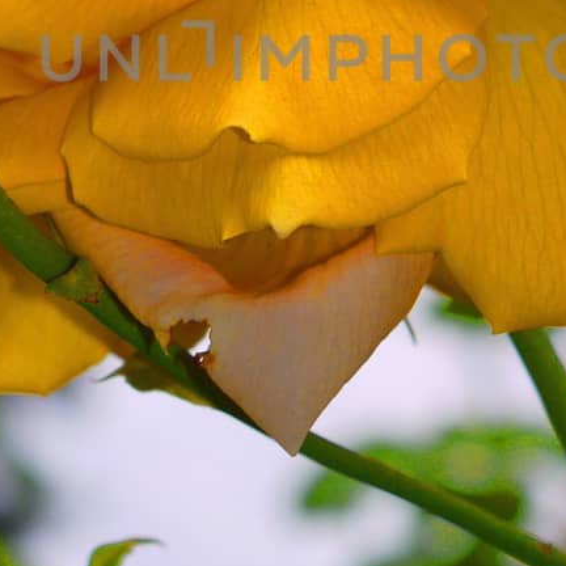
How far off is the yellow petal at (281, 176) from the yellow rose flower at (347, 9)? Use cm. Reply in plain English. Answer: Measured point to point, the yellow rose flower at (347, 9) and the yellow petal at (281, 176) are 1.6 cm apart.
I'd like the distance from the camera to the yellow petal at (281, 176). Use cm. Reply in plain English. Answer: The camera sees the yellow petal at (281, 176) at a depth of 24.8 cm.
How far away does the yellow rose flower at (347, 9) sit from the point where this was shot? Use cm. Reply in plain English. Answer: Along the camera's viewing axis, the yellow rose flower at (347, 9) is 25.2 cm out.
